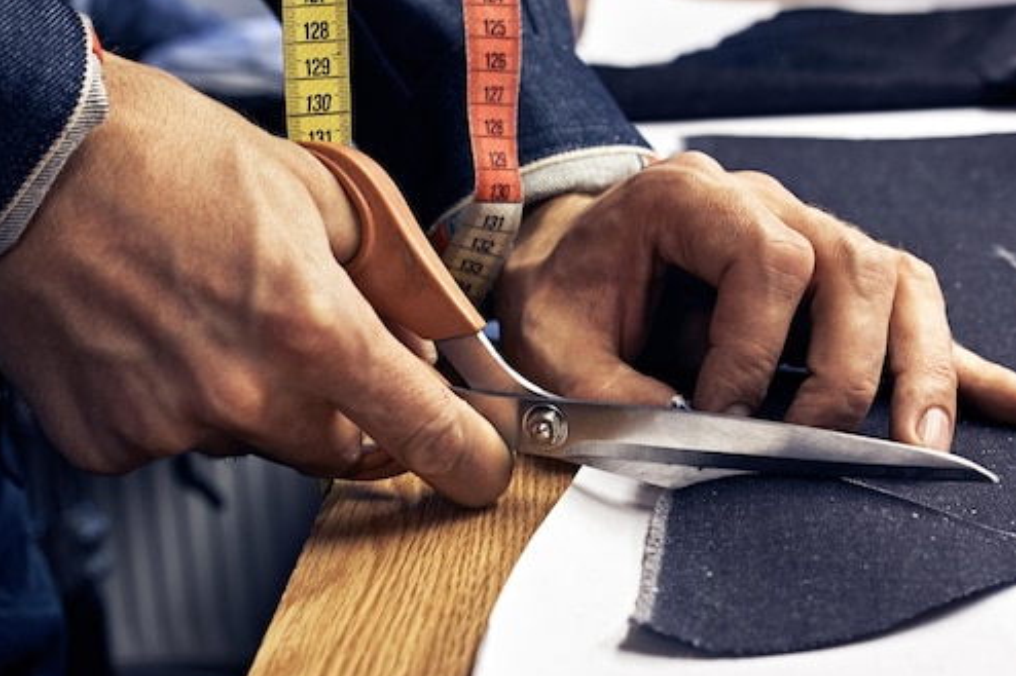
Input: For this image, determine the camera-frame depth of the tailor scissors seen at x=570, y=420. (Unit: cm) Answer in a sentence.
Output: The tailor scissors seen at x=570, y=420 lies at roughly 56 centimeters from the camera.
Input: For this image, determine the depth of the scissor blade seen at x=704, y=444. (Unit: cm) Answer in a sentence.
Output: The scissor blade seen at x=704, y=444 lies at roughly 55 centimeters from the camera.
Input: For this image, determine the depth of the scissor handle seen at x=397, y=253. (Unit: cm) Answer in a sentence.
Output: The scissor handle seen at x=397, y=253 lies at roughly 56 centimeters from the camera.
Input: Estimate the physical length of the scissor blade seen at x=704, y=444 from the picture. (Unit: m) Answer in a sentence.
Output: Judging from the image, the scissor blade seen at x=704, y=444 is about 0.15 meters long.
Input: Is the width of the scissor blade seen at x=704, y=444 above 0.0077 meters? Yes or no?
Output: yes
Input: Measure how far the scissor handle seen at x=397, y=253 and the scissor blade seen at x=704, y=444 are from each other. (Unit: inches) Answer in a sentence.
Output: The distance from the scissor handle seen at x=397, y=253 to the scissor blade seen at x=704, y=444 is 4 inches.
